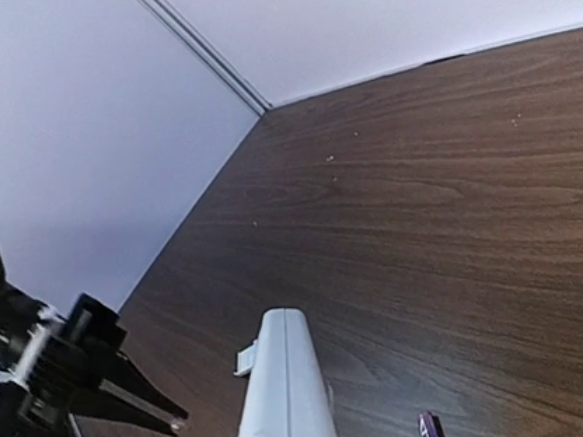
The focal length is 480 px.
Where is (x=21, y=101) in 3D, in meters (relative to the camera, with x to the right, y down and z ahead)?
(-0.505, -0.218, 0.775)

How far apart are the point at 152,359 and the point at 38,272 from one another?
345 millimetres

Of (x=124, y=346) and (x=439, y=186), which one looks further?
(x=124, y=346)

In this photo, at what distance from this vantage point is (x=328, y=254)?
1.660 feet

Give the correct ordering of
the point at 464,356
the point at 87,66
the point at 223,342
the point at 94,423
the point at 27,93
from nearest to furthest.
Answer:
1. the point at 464,356
2. the point at 223,342
3. the point at 94,423
4. the point at 27,93
5. the point at 87,66

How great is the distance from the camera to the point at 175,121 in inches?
37.53

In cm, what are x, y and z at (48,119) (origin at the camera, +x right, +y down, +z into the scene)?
(-45.8, -18.5, 80.5)

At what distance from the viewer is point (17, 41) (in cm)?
76.3

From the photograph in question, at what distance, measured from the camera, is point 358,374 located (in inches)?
14.47

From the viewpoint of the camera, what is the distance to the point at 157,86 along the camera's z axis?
0.931m

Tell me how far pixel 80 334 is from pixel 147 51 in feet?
2.528

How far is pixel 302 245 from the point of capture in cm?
55.2

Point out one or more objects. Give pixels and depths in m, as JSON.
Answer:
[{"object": "white plastic remote control", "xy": [279, 408], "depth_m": 0.086}]

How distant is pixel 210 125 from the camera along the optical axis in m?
0.998

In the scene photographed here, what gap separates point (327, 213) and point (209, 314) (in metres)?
0.197

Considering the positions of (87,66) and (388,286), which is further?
(87,66)

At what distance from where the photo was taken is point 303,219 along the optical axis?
1.931 feet

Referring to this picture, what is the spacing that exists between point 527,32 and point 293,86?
508 millimetres
